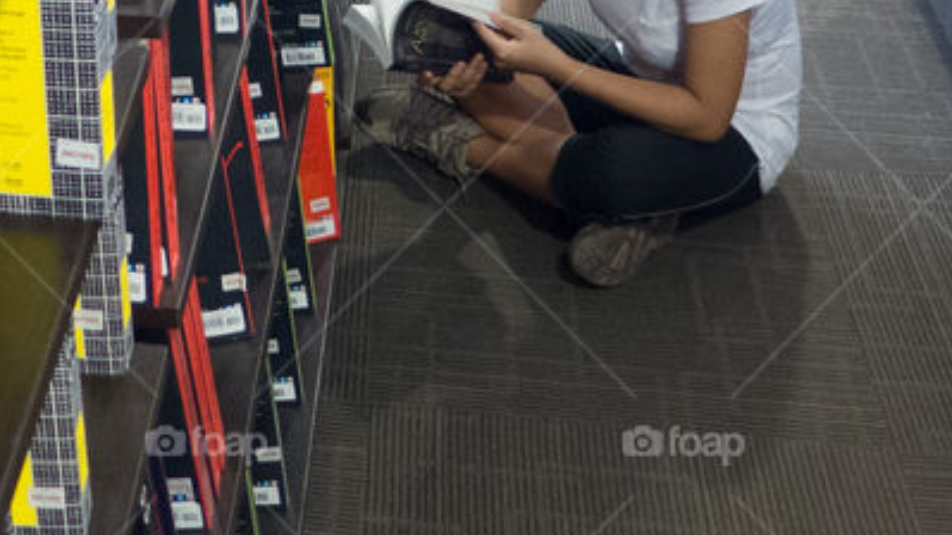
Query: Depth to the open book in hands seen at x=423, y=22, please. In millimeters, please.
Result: It's about 2783mm away.
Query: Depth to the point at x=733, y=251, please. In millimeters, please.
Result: It's about 2836mm away.
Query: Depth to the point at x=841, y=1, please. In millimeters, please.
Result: It's about 3434mm away.
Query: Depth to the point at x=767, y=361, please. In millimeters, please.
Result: It's about 2647mm away.
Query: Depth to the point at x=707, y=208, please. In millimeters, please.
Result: It's about 2821mm away.
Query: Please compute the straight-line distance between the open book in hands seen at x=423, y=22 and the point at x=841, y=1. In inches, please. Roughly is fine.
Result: The distance is about 39in.
